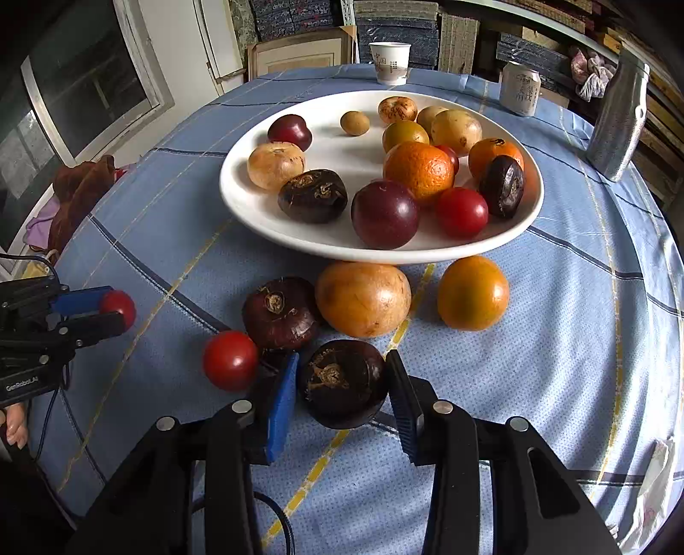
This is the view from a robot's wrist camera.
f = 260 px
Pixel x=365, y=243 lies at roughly 14.0 cm from the camera.
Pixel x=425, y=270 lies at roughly 15.2 cm from the camera.
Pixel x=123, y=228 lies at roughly 22.8 cm from the camera.
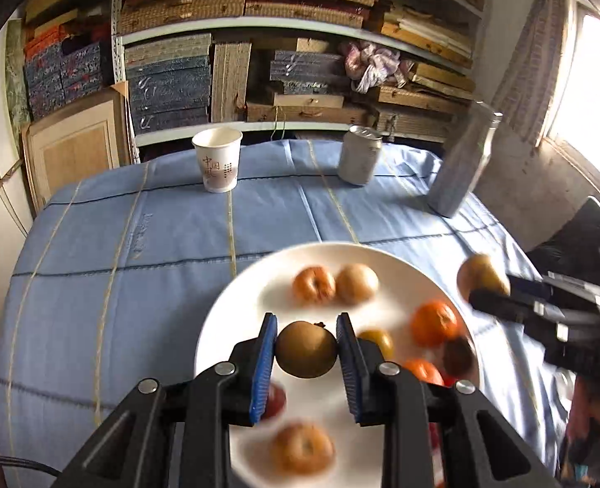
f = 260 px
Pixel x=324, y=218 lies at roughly 35.1 cm from the camera.
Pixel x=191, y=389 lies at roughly 6.5 cm from the camera.
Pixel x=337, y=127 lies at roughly 122.2 cm from the camera.
